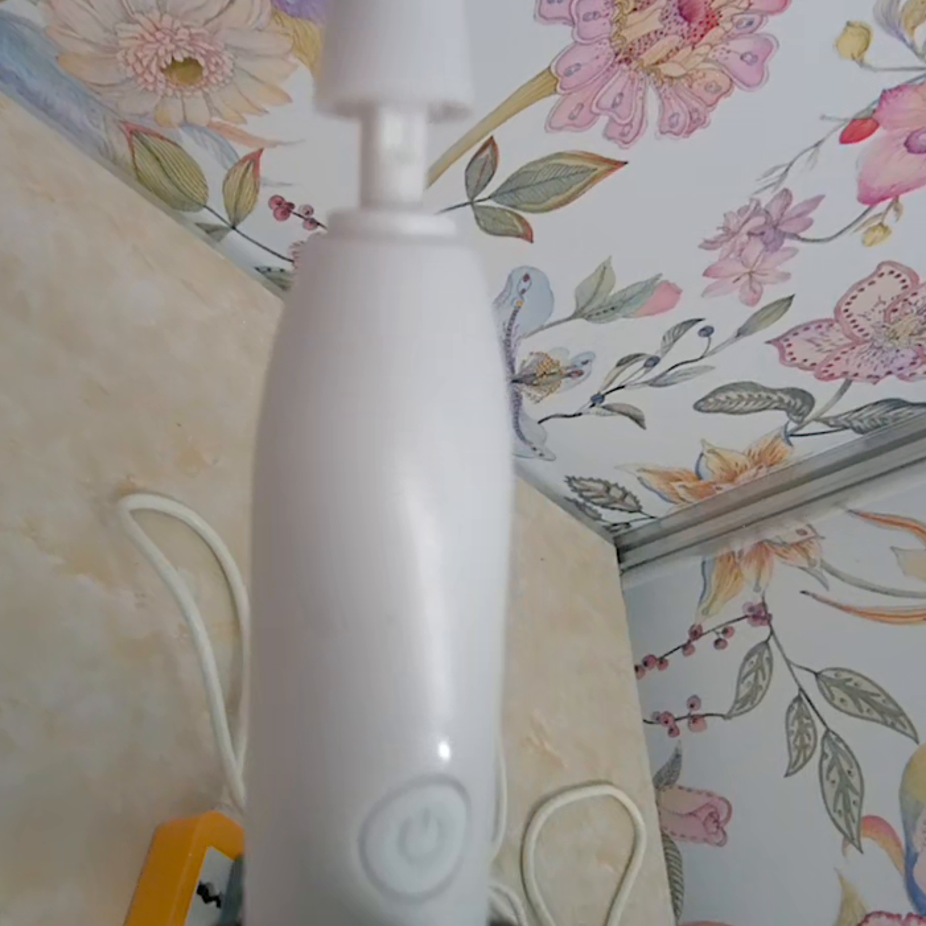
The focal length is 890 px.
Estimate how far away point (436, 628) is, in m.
0.07
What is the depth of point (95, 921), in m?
0.36
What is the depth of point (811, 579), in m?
0.83
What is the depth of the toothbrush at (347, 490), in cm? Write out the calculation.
Physical size ≈ 2.0 cm
Edges: (253, 488), (510, 496)
Apparent size = √((510 - 253)² + (496 - 488)²) = 257 px
Distance = focal length · physical size / apparent size = 890 · 2.0 / 257 = 6.9 cm
